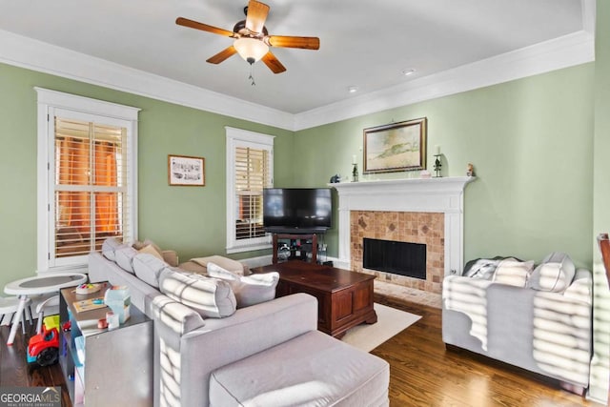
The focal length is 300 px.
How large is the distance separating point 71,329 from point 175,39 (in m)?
2.84

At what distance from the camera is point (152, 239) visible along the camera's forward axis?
4.20 m

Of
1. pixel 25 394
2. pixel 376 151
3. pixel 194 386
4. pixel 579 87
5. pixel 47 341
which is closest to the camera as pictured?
pixel 194 386

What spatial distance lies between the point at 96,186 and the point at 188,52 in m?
1.97

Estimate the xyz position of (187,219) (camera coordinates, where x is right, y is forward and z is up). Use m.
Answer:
(-1.77, 4.55, -0.24)

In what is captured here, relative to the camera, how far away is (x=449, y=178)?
392 centimetres

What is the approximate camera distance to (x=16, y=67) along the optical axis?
10.5 feet

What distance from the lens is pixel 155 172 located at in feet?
13.9

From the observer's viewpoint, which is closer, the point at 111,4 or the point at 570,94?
the point at 111,4

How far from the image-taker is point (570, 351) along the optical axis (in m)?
2.07

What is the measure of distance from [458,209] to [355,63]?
90.2 inches

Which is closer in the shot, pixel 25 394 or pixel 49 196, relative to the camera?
pixel 25 394

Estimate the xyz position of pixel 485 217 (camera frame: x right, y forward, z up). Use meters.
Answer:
(2.26, 3.77, -0.18)

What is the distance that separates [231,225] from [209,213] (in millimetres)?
441

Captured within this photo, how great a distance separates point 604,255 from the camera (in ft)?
3.83

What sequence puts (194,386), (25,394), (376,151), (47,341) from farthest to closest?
(376,151) > (47,341) > (25,394) > (194,386)

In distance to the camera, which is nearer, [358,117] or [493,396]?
[493,396]

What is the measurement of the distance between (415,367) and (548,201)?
240 centimetres

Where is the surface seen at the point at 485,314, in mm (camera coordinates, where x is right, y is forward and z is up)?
(1431, 2395, -876)

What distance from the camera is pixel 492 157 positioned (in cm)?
372

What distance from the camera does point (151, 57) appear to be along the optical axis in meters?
3.59

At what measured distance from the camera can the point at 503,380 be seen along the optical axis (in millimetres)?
2252

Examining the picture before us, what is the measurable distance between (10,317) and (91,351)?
246cm
